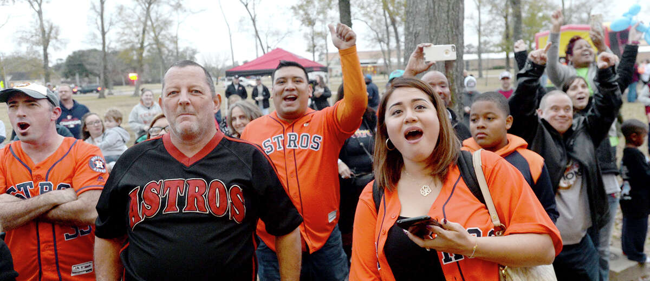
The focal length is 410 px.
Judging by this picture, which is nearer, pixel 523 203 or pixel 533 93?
pixel 523 203

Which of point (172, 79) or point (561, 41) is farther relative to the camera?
point (561, 41)

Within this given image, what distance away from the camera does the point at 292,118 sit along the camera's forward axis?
133 inches

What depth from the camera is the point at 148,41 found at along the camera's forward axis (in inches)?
1462

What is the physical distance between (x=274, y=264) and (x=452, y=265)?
173cm

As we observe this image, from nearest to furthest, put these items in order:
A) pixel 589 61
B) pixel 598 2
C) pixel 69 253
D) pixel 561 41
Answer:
1. pixel 69 253
2. pixel 589 61
3. pixel 561 41
4. pixel 598 2

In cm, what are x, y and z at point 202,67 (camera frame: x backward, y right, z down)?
(-239, -71, -42)

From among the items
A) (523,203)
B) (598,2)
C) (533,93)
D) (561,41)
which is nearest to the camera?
(523,203)

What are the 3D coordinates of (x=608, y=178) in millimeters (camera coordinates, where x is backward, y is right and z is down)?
(-3986, 2758, 366)

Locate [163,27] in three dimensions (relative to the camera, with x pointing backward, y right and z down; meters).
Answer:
(-36.34, -14.29, -10.01)

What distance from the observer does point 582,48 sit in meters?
4.71

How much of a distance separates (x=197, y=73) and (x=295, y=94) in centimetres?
116

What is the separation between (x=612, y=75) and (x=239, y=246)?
3.11 m

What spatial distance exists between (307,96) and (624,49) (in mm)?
2997

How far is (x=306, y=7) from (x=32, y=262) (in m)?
24.5

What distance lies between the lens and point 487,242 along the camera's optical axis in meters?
1.65

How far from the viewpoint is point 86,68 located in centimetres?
5884

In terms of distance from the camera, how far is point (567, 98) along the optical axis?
127 inches

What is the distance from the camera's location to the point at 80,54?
59.5 m

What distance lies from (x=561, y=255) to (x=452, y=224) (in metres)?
2.00

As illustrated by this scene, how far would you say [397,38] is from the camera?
28781mm

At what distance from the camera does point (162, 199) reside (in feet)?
6.87
